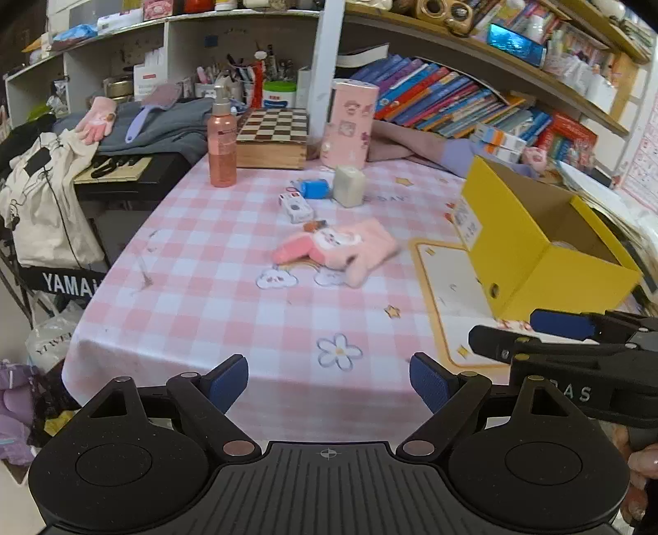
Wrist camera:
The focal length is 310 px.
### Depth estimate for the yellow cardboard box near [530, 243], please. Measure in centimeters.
27.3 cm

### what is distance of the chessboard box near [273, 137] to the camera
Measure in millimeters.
500 mm

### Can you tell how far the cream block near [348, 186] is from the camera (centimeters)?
42.2 cm

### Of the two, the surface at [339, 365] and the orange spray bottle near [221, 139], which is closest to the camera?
The surface at [339, 365]

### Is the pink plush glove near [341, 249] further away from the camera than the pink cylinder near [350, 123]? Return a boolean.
False

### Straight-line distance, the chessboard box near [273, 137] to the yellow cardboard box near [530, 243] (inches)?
17.5 in

